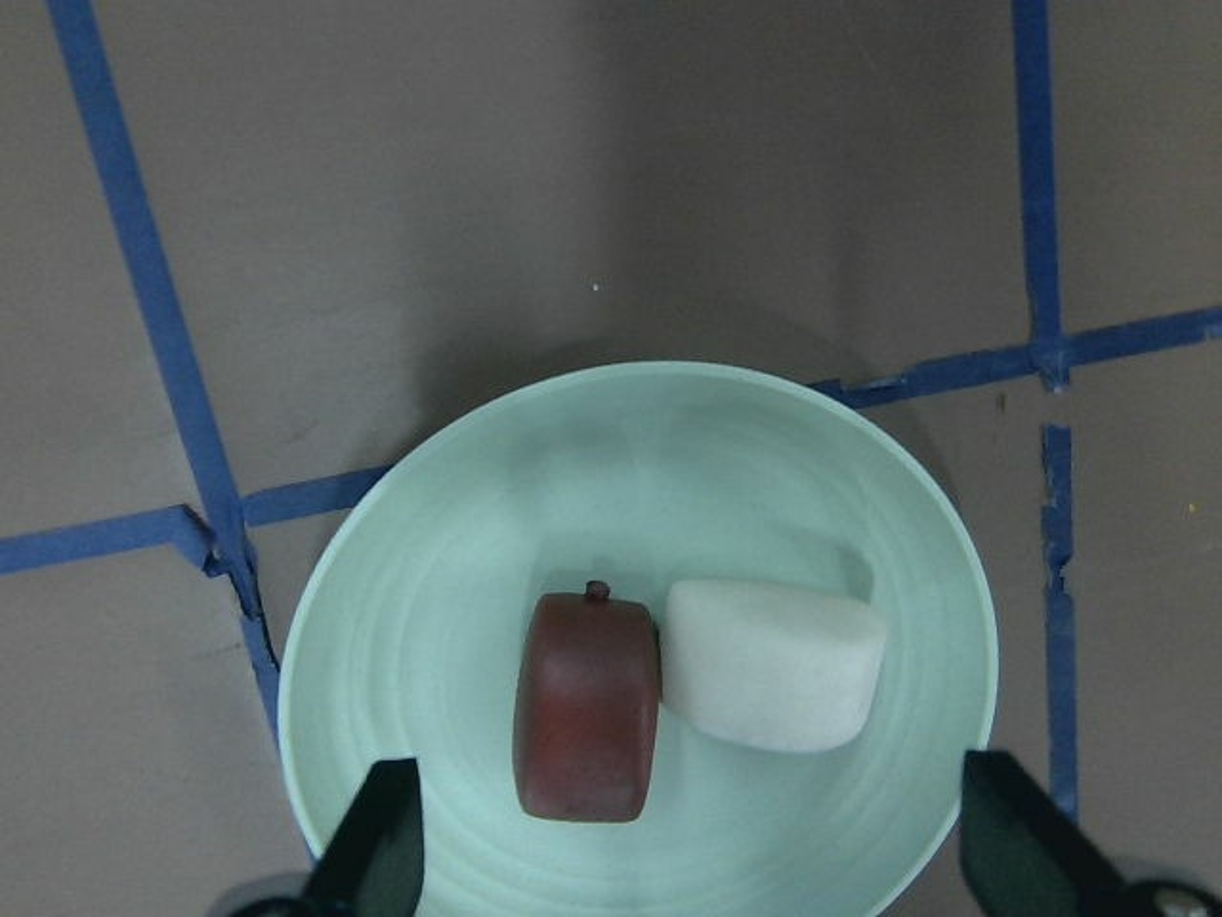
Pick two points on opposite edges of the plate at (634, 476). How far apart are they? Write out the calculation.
Physical size ≈ 19.1 cm
Edges: (289, 639), (995, 639)
Size in the image = 995 - 289 = 706 px
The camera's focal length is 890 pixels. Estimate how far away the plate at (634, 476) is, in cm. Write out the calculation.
Distance from the camera = focal length · physical size / size in the image = 890 · 19.1 / 706 = 24.1 cm
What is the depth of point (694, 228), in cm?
23.9
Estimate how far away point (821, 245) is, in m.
0.24
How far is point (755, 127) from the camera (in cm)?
23.4
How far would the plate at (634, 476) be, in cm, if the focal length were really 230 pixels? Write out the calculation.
Distance from the camera = focal length · physical size / size in the image = 230 · 19.1 / 706 = 6.2 cm
